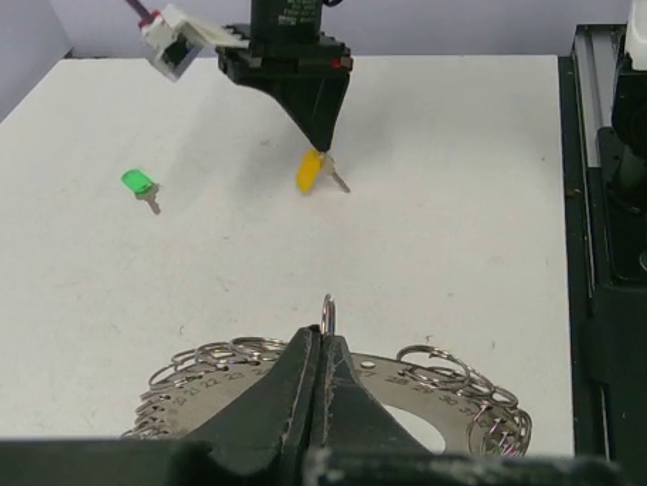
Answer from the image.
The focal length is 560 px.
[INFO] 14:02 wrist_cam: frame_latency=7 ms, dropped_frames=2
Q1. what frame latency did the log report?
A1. 7 ms

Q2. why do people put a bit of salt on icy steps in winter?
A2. Salt lowers the freezing point of water, so the ice melts and the steps get less slippery.

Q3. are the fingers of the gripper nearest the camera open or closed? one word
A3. Closed

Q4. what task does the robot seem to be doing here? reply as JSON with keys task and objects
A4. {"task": "handling tagged keys and a metal plate with numbered rings", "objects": ["tagged keys", "metal plate with rings"]}

Q5. how much farther is pixel (518, 58) compared to the table at (63, 291)
(in inches) Leave out the unit.
A5. 5.8

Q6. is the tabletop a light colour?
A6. Yes, the tabletop is white.

Q7. Are the camera and the green key at (139, 183) more than 11 in apart? True or false?
A7. True

